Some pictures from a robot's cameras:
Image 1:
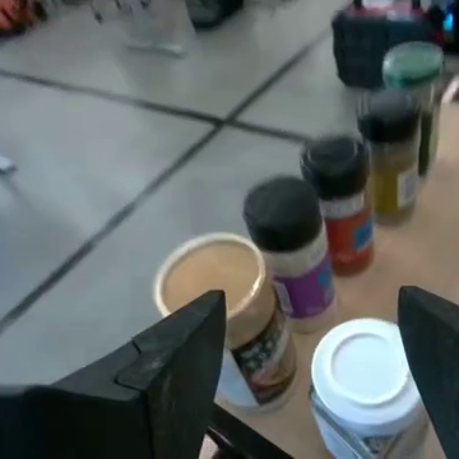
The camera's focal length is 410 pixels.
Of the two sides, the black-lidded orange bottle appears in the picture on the right.
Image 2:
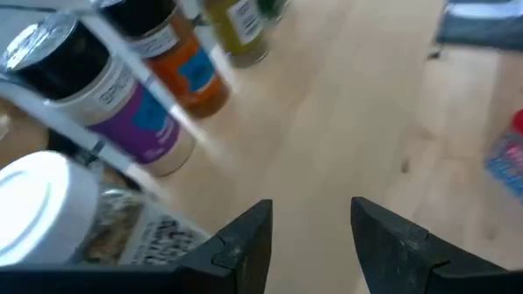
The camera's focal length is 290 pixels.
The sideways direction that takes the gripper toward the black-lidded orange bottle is left.
